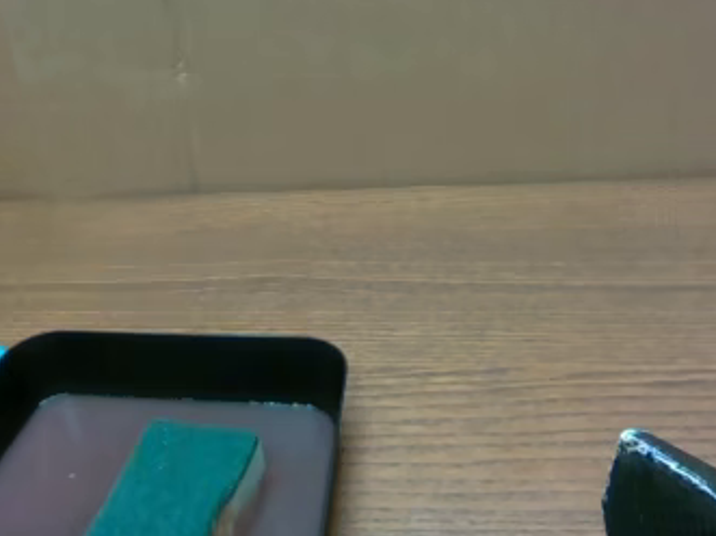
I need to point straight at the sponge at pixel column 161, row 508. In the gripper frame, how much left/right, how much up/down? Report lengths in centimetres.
Aligning the claw with the sponge at pixel column 161, row 508 in the tool frame takes 4.4 centimetres to the left and 15.9 centimetres down.
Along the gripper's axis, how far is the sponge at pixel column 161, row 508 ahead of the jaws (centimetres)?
Estimated 13.7 centimetres.
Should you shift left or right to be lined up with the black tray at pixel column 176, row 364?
Left, as far as I can tell.
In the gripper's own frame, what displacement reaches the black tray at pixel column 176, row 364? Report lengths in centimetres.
Move 5.0 centimetres to the left, 16.3 centimetres down and 23.9 centimetres forward.
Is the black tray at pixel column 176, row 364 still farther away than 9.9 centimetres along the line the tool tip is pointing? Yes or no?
yes
